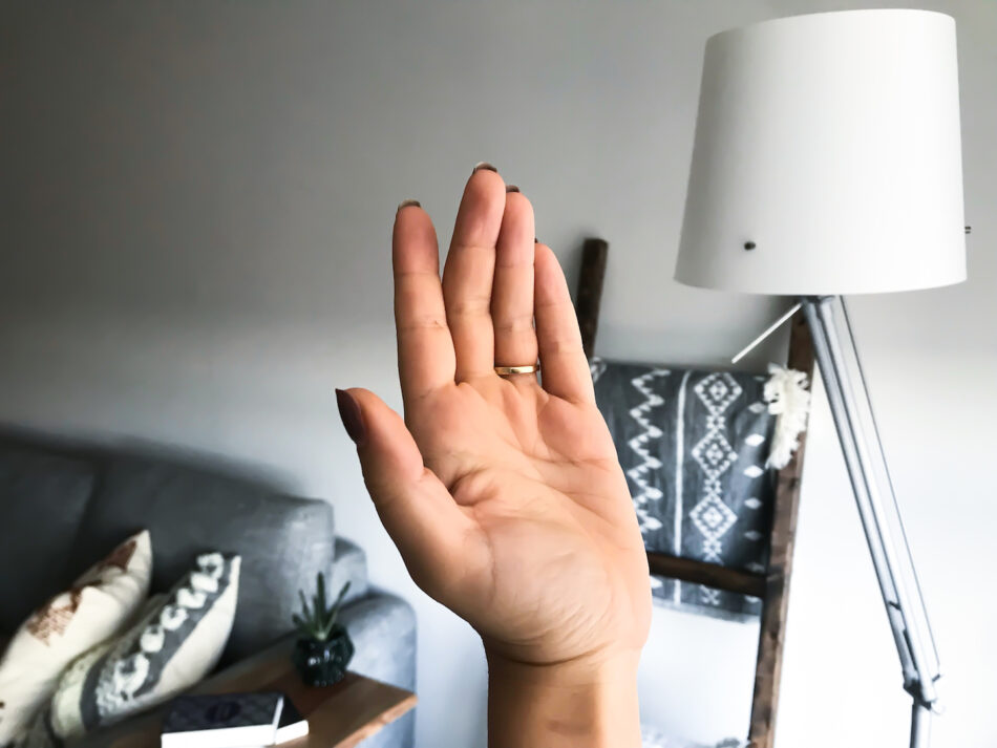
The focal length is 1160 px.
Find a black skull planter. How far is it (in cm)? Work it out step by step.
Pixel: (321, 639)
Endpoints: (321, 685), (322, 574)
Span in pixels = √((322 − 321)² + (685 − 574)²) = 111 px
True span ≈ 21.1 cm
Depth = focal length × true span / span in pixels = 1160 × 21.1 / 111 = 220.5 cm
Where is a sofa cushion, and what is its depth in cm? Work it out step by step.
Pixel: (219, 527)
Endpoints: (100, 487), (314, 577)
Span in pixels = √((314 − 100)² + (577 − 487)²) = 232 px
True span ≈ 50.9 cm
Depth = focal length × true span / span in pixels = 1160 × 50.9 / 232 = 254.5 cm
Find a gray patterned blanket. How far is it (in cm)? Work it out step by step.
Pixel: (694, 471)
Endpoints: (662, 368), (740, 618)
Span in pixels = √((740 − 662)² + (618 − 368)²) = 262 px
True span ≈ 49.5 cm
Depth = focal length × true span / span in pixels = 1160 × 49.5 / 262 = 219.2 cm
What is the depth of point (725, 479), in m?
2.159
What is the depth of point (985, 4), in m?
1.950
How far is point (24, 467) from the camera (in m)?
2.996
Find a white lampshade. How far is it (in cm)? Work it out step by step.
Pixel: (828, 156)
Endpoints: (734, 289), (931, 14)
Span in pixels = √((931 − 734)² + (289 − 14)²) = 338 px
True span ≈ 46.6 cm
Depth = focal length × true span / span in pixels = 1160 × 46.6 / 338 = 159.9 cm
